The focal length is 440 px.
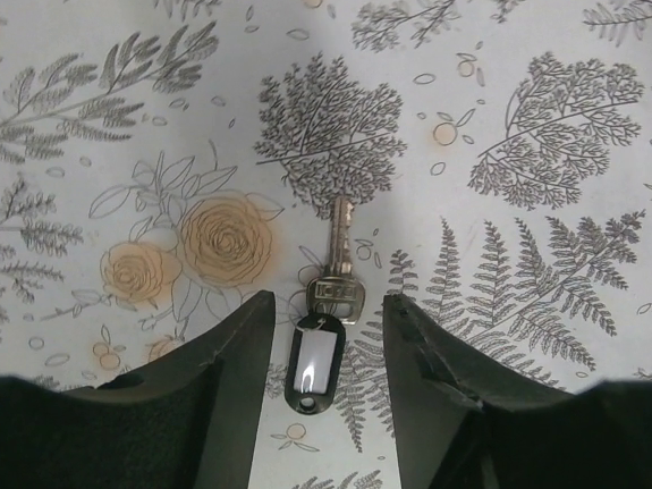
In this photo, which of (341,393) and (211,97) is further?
(341,393)

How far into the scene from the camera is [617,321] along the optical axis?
0.611 feet

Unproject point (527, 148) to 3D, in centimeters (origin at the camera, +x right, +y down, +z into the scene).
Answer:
(8.1, -3.9, 17.4)

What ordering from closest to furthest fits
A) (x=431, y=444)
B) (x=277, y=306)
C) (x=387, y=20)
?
(x=431, y=444), (x=387, y=20), (x=277, y=306)

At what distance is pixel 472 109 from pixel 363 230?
0.211 ft

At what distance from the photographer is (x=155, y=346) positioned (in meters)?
0.192

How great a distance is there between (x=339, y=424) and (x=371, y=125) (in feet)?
0.428

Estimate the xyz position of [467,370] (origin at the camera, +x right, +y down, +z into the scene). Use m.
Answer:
(0.027, 0.024, 0.083)

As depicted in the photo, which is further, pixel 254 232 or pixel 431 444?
pixel 254 232

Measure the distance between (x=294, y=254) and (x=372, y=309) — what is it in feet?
0.133

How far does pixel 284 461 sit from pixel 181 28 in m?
0.188

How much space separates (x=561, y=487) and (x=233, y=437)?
0.072 metres

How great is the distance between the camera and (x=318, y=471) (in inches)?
7.91

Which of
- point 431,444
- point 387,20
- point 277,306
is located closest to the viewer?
point 431,444

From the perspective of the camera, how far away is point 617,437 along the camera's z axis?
0.113ft

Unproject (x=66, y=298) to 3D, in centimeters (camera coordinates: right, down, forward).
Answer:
(-11.0, 2.3, 18.9)

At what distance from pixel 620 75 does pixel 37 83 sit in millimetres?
228

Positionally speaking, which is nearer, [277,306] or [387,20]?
[387,20]

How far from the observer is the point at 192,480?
70 mm

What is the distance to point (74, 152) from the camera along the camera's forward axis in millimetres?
178

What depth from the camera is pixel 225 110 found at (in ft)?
0.571

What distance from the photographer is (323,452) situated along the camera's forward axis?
0.653 ft

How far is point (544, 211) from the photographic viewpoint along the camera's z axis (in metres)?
0.179
